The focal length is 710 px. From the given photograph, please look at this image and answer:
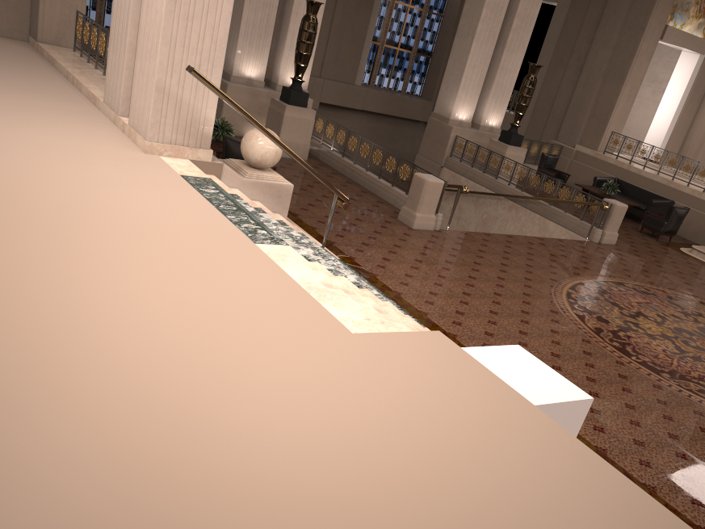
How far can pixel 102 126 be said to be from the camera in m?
8.35

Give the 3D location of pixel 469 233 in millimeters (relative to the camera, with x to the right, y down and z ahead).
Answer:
(2005, -526, 12335)

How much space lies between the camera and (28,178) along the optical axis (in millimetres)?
5972

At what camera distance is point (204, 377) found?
3685 millimetres

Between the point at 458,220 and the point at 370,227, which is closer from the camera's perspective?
the point at 370,227

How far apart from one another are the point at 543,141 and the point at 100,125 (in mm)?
16042

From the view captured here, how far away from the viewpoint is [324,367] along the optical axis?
13.6 feet

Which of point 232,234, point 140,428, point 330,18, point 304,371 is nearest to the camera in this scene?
point 140,428

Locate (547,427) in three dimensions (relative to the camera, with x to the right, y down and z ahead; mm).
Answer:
(1155, 962, 4121)

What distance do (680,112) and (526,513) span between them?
22242mm

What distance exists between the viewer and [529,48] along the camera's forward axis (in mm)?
28166

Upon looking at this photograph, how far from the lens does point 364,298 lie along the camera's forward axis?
612 cm

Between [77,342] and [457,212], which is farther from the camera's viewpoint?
[457,212]

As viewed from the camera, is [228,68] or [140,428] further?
[228,68]

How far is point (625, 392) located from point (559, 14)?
16.8m

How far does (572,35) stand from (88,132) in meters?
16.8

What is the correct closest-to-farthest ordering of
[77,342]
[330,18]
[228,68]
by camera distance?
1. [77,342]
2. [228,68]
3. [330,18]

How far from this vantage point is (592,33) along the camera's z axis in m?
20.6

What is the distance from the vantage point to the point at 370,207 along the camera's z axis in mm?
12172

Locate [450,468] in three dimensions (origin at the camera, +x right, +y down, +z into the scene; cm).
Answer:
(49, 101, 344)

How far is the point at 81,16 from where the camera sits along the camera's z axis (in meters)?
12.3

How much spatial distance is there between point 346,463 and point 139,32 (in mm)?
6131

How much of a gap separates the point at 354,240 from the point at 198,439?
716cm
